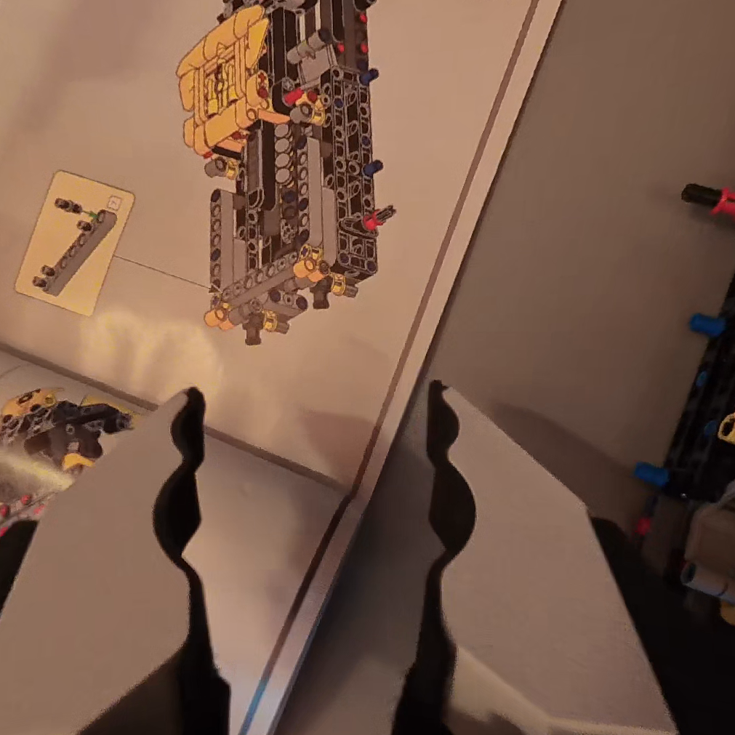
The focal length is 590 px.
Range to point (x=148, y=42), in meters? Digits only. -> 0.218
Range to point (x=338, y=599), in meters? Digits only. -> 0.190
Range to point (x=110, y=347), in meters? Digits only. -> 0.201
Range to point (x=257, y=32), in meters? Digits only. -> 0.216
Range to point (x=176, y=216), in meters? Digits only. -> 0.208
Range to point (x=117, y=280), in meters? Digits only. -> 0.205
